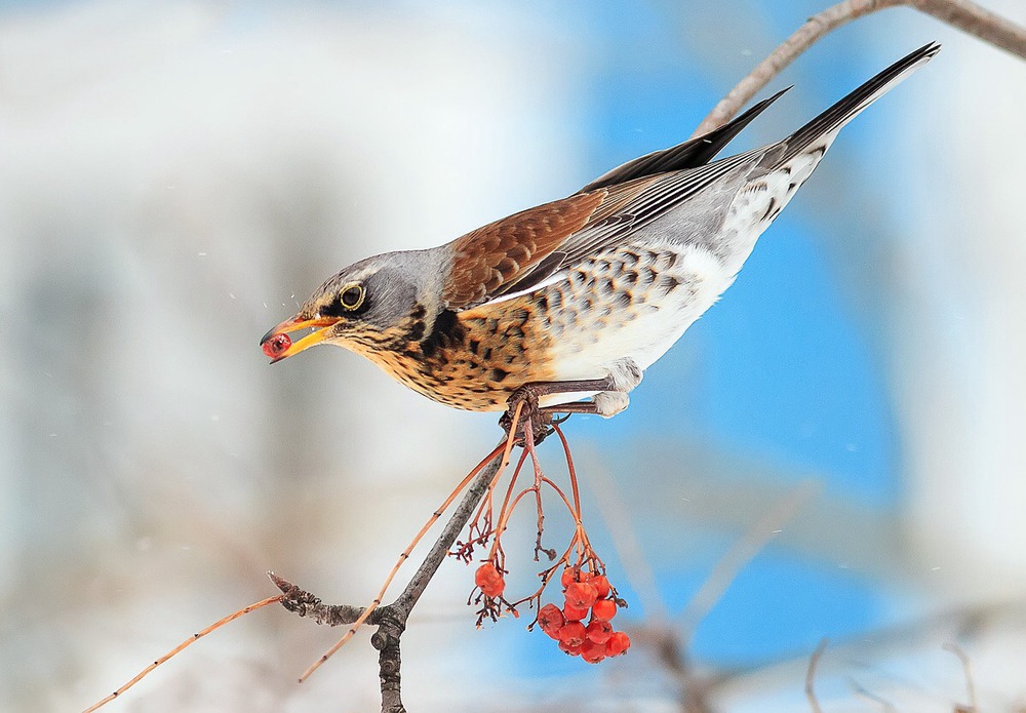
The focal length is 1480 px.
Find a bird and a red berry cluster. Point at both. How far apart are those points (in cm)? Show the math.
Bird: pixel (574, 273), depth ≈ 51.5 cm
Red berry cluster: pixel (576, 614), depth ≈ 46.5 cm
Difference across the image ≈ 11.0 cm
Depth difference = 51.5 - 46.5 = 5.0 cm
Straight-line distance = √(difference across the image² + depth difference²) = √(11.0² + 5.0²) = 12.1 cm
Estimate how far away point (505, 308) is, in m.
0.509
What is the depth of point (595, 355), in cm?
51.2
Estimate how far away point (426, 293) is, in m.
0.515
